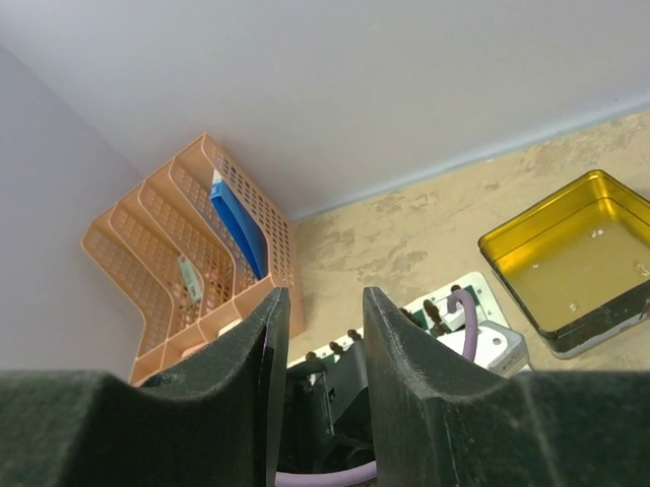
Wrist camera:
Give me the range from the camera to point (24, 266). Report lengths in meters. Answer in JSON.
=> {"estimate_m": 0.799}
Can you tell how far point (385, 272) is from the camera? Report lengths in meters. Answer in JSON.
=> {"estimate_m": 0.705}
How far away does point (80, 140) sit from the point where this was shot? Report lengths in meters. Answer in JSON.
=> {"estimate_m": 0.935}
